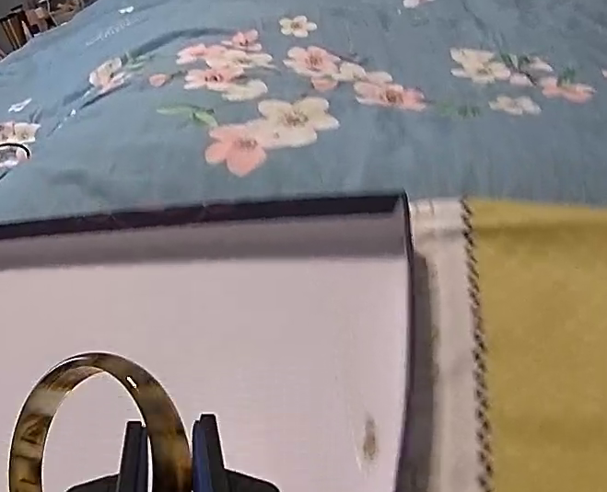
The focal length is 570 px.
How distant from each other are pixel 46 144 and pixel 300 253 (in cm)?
47.4

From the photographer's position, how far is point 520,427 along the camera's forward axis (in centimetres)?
20.0

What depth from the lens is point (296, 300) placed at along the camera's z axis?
275 mm

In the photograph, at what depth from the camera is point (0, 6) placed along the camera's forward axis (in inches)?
93.97

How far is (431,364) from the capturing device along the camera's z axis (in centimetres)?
23.3

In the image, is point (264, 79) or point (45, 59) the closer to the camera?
point (264, 79)

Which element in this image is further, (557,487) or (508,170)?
(508,170)

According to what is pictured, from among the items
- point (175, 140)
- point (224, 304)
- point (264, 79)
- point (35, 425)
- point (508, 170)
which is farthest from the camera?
point (264, 79)

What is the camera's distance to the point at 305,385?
9.18 inches

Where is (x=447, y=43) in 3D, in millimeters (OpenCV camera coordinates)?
(235, -311, 823)

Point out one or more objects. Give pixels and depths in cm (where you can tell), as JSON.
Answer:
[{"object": "floral bedspread", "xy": [346, 50], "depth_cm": 79.7}, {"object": "tortoiseshell bangle", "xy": [97, 366]}, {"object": "box", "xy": [254, 326], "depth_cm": 26.5}]

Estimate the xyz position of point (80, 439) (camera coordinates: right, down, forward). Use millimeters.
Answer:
(-95, 85, 223)

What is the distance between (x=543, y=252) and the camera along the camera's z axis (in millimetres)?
269

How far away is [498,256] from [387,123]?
0.323 m

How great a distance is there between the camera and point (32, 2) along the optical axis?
2295 millimetres

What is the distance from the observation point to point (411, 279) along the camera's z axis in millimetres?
235

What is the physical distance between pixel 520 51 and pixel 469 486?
0.741 meters

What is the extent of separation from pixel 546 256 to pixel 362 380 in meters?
0.117
